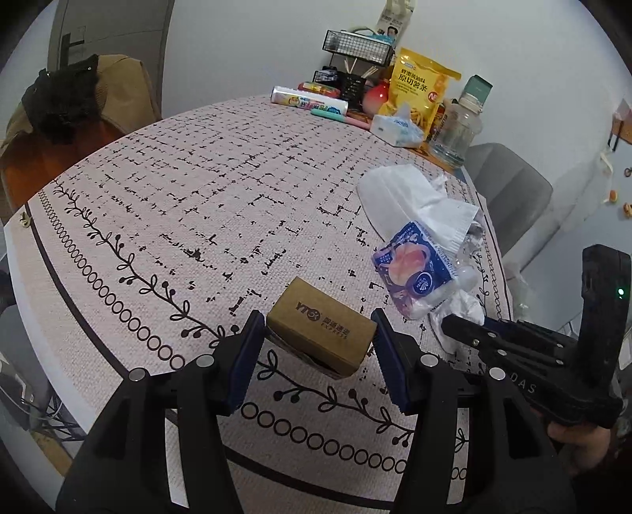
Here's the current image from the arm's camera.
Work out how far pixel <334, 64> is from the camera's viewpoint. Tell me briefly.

Maybe 84.0 cm.

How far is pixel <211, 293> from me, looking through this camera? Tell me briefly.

Looks like 16.6 cm.

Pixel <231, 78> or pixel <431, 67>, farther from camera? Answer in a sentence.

Pixel <231, 78> lies farther out.

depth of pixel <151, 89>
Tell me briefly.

Approximately 44.9 cm.

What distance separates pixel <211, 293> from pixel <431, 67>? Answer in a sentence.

My estimate is 81.6 cm.

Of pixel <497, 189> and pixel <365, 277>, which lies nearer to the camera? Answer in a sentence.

The closer one is pixel <365, 277>.

